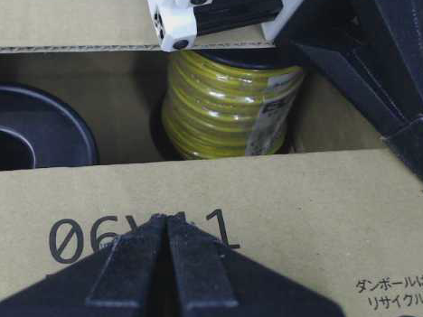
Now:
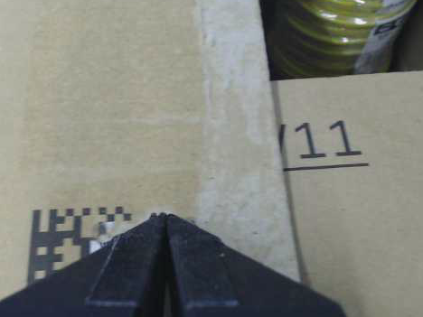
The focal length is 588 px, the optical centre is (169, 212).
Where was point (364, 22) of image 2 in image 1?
[252, 100]
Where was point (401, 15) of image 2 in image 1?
[288, 94]
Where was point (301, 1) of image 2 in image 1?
[187, 78]
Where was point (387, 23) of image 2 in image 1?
[274, 102]
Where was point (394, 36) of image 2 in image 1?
[284, 114]
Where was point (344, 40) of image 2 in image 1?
[234, 117]
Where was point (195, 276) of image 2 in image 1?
on the gripper
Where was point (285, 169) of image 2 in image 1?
hidden
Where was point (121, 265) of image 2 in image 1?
on the gripper
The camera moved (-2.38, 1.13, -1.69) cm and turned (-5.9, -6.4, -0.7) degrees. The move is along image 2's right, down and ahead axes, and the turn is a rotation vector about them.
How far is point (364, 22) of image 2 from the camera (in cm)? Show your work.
Match in image 1: (252, 100)
Lens distortion: small
Corrected for the turn = (252, 100) rotated by (5.9, 6.4, 0.7) degrees = (325, 34)
Disparity in x = 325 - 364 = -39 px
Pixels from centre = 325 - 169 = 156 px
Depth = (focal length × move right - pixels from centre × move ahead) / disparity = (588 × (-2.38) - 156 × (-1.69)) / (-39) = (-1399.44 - (-263.64)) / (-39) = -1135.8 / (-39) = 29.1 cm
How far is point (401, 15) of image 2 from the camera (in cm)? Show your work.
Match in image 1: (288, 94)
Lens distortion: small
Corrected for the turn = (288, 94) rotated by (5.9, 6.4, 0.7) degrees = (364, 27)
Disparity in x = 364 - 401 = -37 px
Pixels from centre = 364 - 169 = 195 px
Depth = (focal length × move right - pixels from centre × move ahead) / disparity = (588 × (-2.38) - 195 × (-1.69)) / (-37) = (-1399.44 - (-329.55)) / (-37) = -1069.89 / (-37) = 28.9 cm
